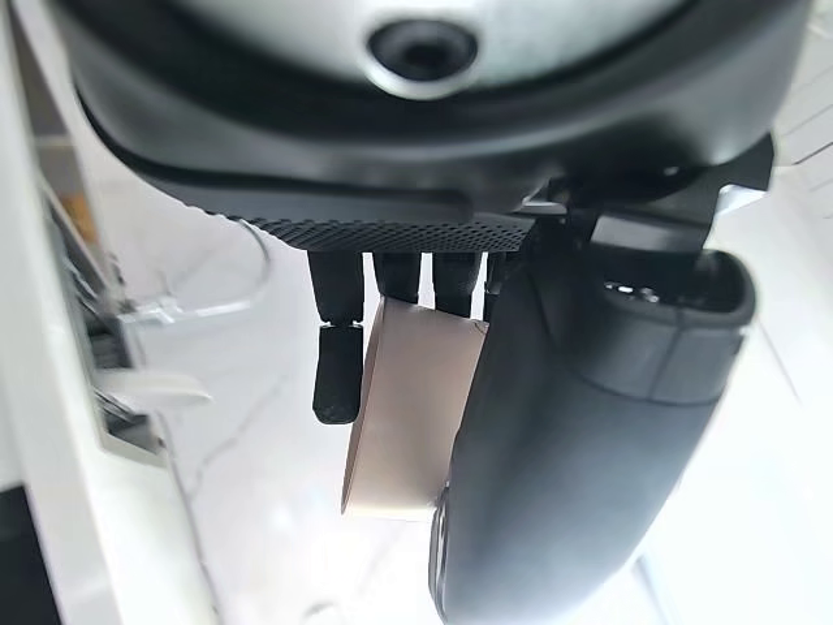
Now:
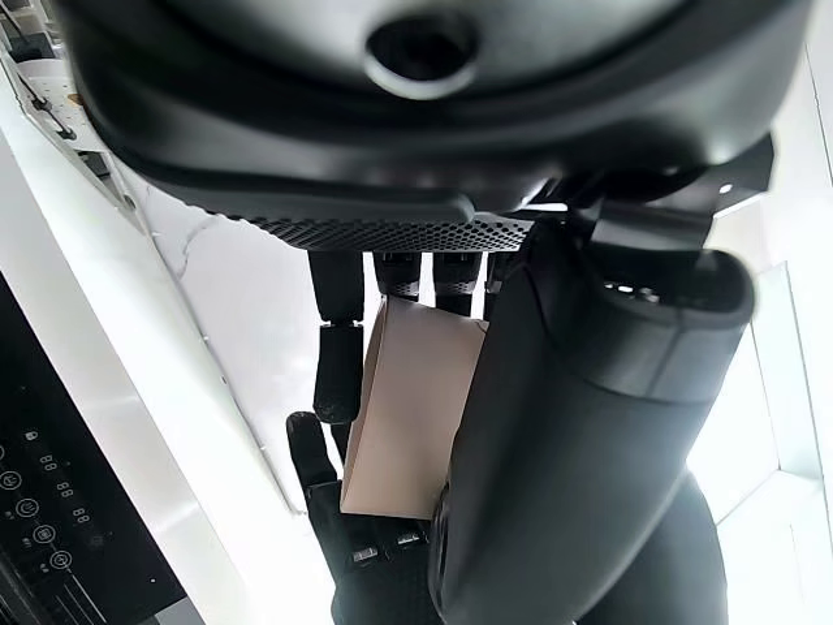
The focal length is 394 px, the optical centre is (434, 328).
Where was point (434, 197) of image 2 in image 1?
on the gripper
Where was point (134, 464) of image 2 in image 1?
out of view
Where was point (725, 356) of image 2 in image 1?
on the gripper
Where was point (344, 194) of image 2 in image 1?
on the gripper
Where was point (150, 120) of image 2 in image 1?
on the gripper
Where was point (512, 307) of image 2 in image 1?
on the gripper
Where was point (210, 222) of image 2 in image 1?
[226, 440]
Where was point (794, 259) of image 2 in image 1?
[771, 449]
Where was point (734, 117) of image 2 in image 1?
on the gripper
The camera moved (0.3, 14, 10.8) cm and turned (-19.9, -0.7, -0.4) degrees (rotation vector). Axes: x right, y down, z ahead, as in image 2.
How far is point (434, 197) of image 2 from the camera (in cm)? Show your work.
Match in image 1: it moves with the camera, so can't triangulate
Estimated depth ≈ 5.8 cm
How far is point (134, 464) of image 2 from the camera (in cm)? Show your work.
Match in image 1: out of view, so can't triangulate
Estimated depth ≈ 29.7 cm
